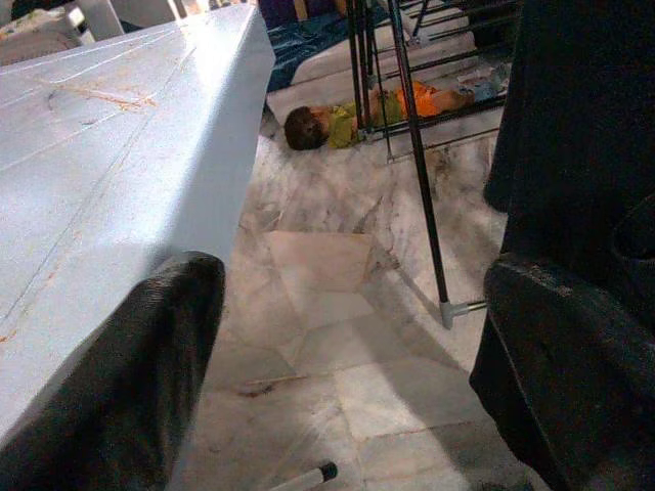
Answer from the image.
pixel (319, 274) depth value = 1.015 metres.
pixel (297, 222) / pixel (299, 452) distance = 0.604 metres.
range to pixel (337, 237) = 1.089 metres.
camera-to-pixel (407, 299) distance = 0.914 metres.
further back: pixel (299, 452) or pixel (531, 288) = Pixel (299, 452).
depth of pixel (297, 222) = 1.163 metres.
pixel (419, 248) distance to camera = 1.006 metres.
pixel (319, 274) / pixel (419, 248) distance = 0.249 metres.
